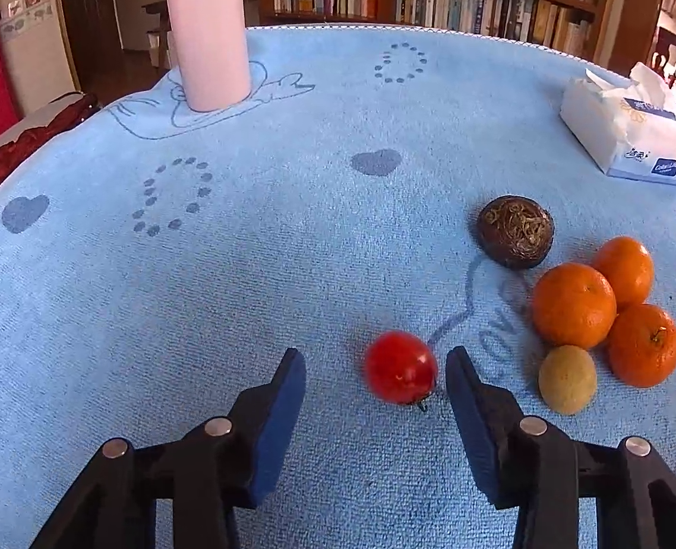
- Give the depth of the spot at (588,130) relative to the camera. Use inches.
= 8.9
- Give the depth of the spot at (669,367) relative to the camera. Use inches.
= 4.1
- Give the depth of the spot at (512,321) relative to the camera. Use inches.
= 5.9
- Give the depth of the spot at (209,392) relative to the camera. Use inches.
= 5.3
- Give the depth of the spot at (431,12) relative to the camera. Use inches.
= 42.3
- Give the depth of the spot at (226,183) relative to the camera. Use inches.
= 8.0
